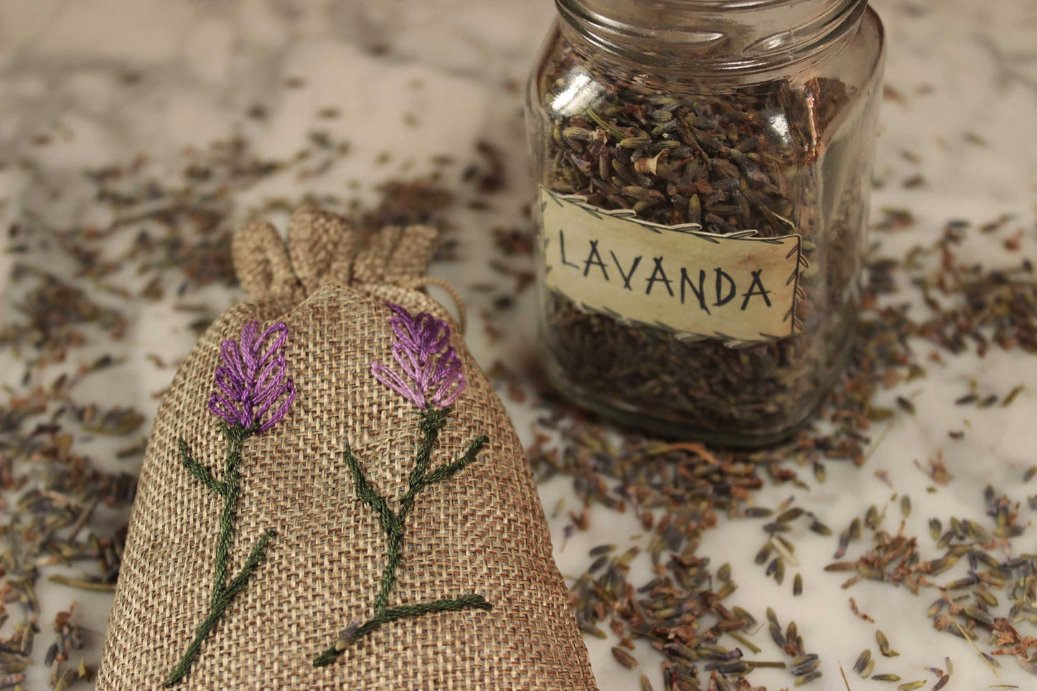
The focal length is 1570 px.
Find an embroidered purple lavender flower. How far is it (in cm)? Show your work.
Pixel: (253, 379)
Endpoints: (242, 428), (270, 325)
Apparent size = sqrt((270 - 242)^2 + (428 - 325)^2) = 107 px
Real size ≈ 2.0 cm
Depth = focal length * real size / apparent size = 1570 * 2.0 / 107 = 29.3 cm
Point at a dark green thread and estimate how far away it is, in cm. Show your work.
Pixel: (222, 542)
Endpoints: (183, 677), (235, 427)
Apparent size = sqrt((235 - 183)^2 + (677 - 427)^2) = 255 px
Real size ≈ 4.5 cm
Depth = focal length * real size / apparent size = 1570 * 4.5 / 255 = 27.7 cm
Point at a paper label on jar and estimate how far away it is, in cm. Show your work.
Pixel: (671, 273)
Endpoints: (545, 242), (796, 302)
Apparent size = sqrt((796 - 545)^2 + (302 - 242)^2) = 258 px
Real size ≈ 5.0 cm
Depth = focal length * real size / apparent size = 1570 * 5.0 / 258 = 30.4 cm
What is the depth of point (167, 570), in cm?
28.1
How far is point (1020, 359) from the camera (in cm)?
36.2
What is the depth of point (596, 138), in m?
0.29
